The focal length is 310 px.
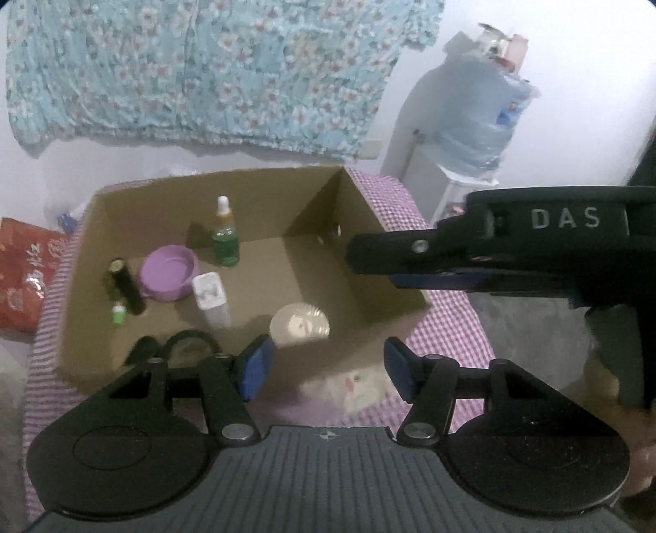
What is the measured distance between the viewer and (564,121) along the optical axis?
1.075m

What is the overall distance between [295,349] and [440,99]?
1.072m

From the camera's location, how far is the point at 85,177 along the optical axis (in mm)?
788

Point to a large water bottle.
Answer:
[480, 123]

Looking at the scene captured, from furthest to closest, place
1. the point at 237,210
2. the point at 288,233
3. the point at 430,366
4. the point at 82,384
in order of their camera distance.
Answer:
the point at 288,233 → the point at 237,210 → the point at 82,384 → the point at 430,366

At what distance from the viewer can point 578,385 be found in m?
0.874

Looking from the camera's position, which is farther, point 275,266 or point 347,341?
point 275,266

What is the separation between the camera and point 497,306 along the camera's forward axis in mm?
1079

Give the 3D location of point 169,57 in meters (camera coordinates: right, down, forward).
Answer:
(-0.435, -0.579, 0.601)

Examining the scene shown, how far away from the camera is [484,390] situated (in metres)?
0.084

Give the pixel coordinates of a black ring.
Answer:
(189,342)

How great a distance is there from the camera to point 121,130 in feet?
2.343

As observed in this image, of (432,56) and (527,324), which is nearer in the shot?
(432,56)

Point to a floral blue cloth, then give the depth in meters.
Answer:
(205, 70), 0.671 meters

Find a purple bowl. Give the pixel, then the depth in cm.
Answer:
(168, 273), 33.6 cm

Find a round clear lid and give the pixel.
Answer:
(299,325)

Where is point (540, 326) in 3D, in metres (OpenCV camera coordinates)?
(0.886, 0.235, 1.051)

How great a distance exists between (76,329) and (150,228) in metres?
0.174

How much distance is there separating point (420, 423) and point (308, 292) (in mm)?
316

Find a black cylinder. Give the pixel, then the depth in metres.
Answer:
(128, 288), 0.271 metres

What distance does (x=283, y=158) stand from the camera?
39.51 inches

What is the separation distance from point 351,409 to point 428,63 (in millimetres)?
1034

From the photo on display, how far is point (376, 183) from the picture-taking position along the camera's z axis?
0.556 m
